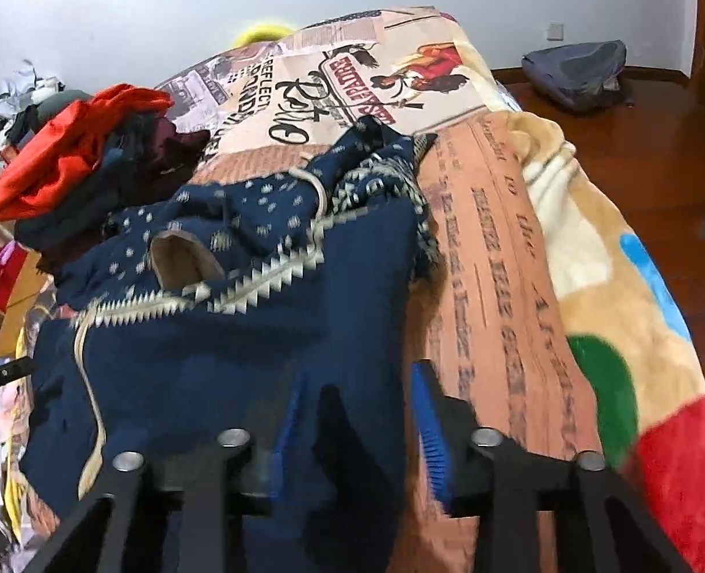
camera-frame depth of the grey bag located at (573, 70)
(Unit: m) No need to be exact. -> 0.93 meters
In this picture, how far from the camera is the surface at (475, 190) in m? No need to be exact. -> 0.23 meters
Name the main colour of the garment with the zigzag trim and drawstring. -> Navy blue
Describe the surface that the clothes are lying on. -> They are lying on a bed-like surface covered with printed fabric and a colourful blanket.
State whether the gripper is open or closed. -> Open
